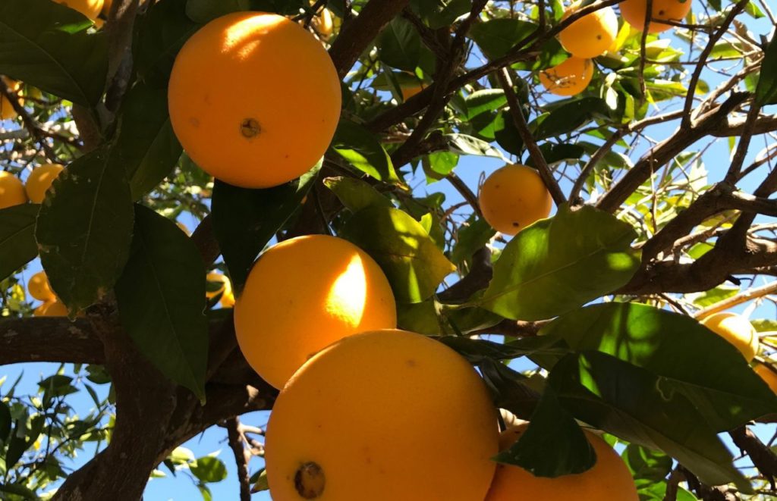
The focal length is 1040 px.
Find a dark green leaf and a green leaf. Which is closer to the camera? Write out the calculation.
Dark green leaf: pixel (165, 300), depth ≈ 47.0 cm
Green leaf: pixel (642, 413), depth ≈ 37.9 cm
Comparison: 37.9 < 47.0
Closer to the camera: green leaf
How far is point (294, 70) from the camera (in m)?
0.45
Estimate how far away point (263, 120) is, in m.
0.44
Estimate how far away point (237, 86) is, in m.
0.44
